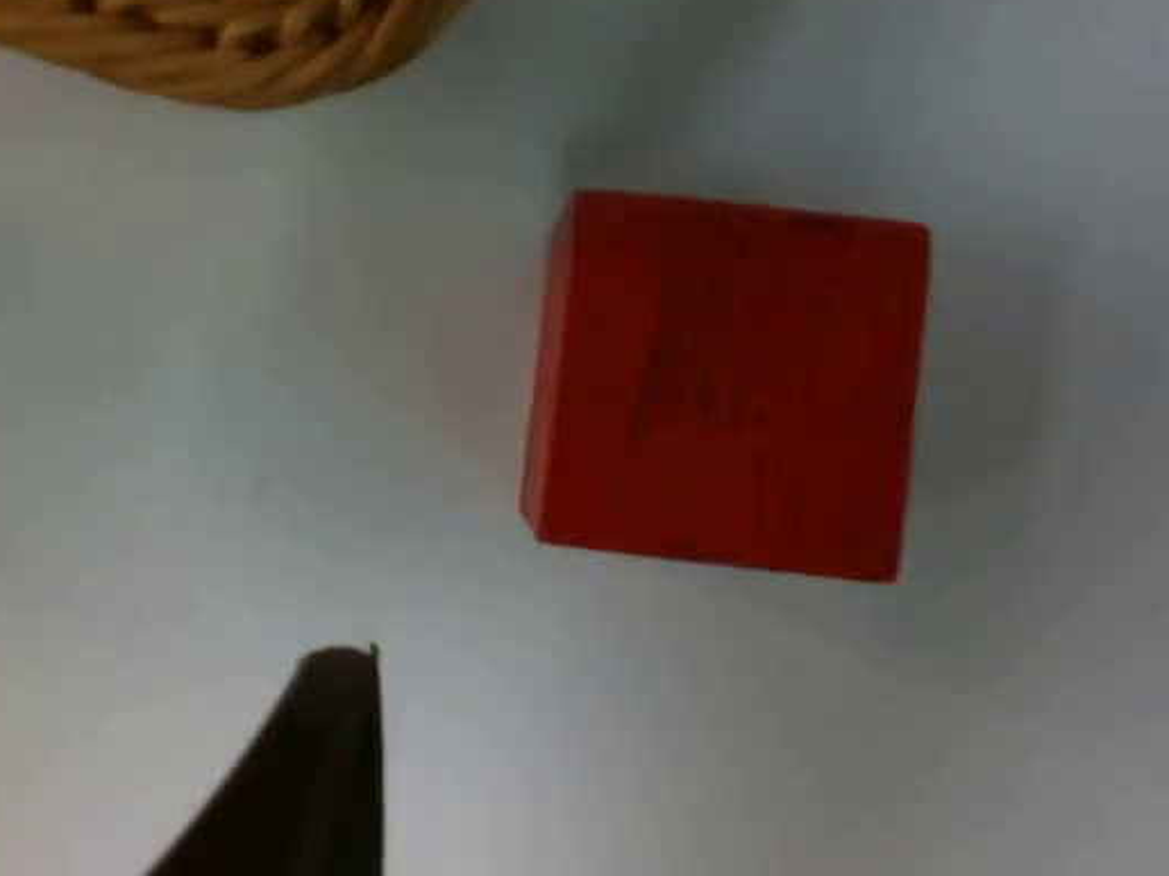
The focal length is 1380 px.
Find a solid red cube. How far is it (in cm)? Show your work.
Location: (732, 348)
Edges: (707, 559), (748, 207)
Size in pixels = sqrt((748 - 707)^2 + (559 - 207)^2) = 354 px
Real size: about 4.8 cm
Distance = focal length * real size / size in pixels = 1380 * 4.8 / 354 = 18.7 cm
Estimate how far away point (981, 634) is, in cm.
23.4
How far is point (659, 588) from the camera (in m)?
0.23
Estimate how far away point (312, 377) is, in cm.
23.6
